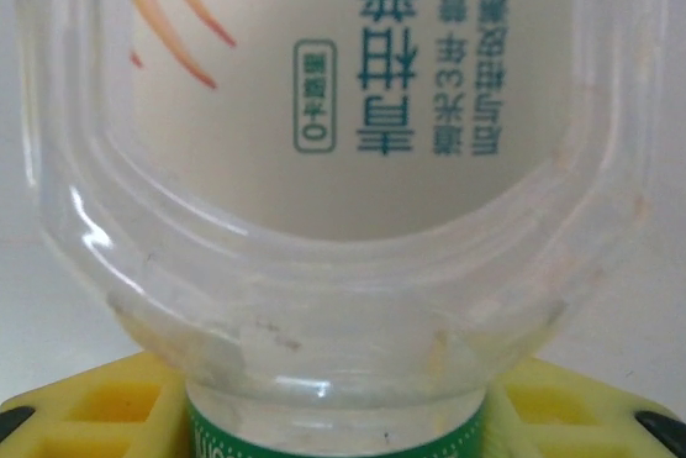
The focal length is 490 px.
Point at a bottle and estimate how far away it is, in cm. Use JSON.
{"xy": [258, 54], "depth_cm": 5.5}
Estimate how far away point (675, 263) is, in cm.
16.2
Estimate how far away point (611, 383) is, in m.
0.162
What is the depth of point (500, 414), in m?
0.064
